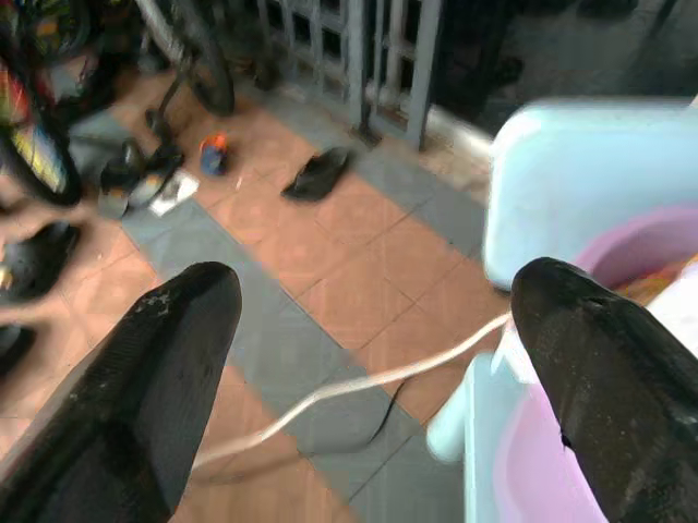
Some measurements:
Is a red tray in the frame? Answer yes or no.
no
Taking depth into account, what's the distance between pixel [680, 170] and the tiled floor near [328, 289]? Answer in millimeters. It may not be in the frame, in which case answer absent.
710
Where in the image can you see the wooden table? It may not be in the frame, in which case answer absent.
absent
